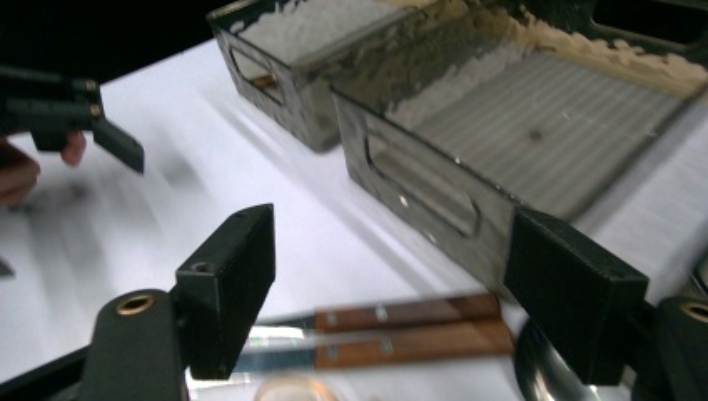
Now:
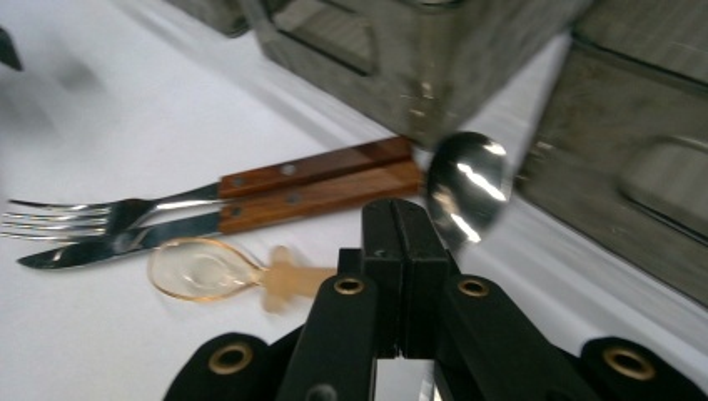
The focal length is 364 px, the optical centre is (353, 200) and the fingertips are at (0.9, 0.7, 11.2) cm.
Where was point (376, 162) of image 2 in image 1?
[465, 317]
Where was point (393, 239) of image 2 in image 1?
out of view
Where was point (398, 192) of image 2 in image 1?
[487, 354]
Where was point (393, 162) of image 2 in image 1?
[482, 319]
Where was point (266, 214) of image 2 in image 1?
[360, 358]
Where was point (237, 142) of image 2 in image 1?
[327, 268]
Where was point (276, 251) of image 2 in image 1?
[370, 400]
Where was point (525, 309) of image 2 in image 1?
out of view
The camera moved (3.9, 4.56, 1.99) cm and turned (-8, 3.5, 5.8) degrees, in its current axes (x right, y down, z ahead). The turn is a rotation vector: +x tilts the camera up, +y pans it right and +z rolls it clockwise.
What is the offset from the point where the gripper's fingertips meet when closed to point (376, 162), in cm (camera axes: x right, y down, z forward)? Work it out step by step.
Match in image 1: (465, 317)
Lens distortion: small
With the camera's turn undone = (465, 317) rotated by (8, -3.5, -5.8) degrees = (446, 251)
Parallax in y = 251 − 162 = 89 px
Pixels from centre = 251 − 200 = 51 px
Depth = (focal length × move down − pixels from centre × move ahead) / parallax = (364 × 4.56 − 51 × 1.99) / 89 = (1659.84 − 101.49) / 89 = 1558.35 / 89 = 17.5 cm
Right of the camera = (x − centre x) × depth / focal length = (376 − 353) × 17.5 / 364 = 1.1 cm
Down from the camera = (y − centre y) × depth / focal length = (162 − 200) × 17.5 / 364 = -1.8 cm
From the fingertips = (right, down, depth) − fingertips = (1.1, -1.8, 17.5) − (0.9, 0.7, 11.2) = (0.2, -2.5, 6.3) cm
If I closed now, would that point be between the fingertips? no
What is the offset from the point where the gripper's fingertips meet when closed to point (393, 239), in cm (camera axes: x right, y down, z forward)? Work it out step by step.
Match in image 1: out of view, so can't triangulate
Depth ≈ 8.4 cm
Right of the camera = (x − centre x) × depth / focal length = (393 − 353) × 8.4 / 364 = 0.9 cm
Down from the camera = (y − centre y) × depth / focal length = (239 − 200) × 8.4 / 364 = 0.9 cm
From the fingertips = (right, down, depth) − fingertips = (0.9, 0.9, 8.4) − (0.9, 0.7, 11.2) = (0.0, 0.2, -2.8) cm
If I closed now, would that point be between the fingertips? maybe
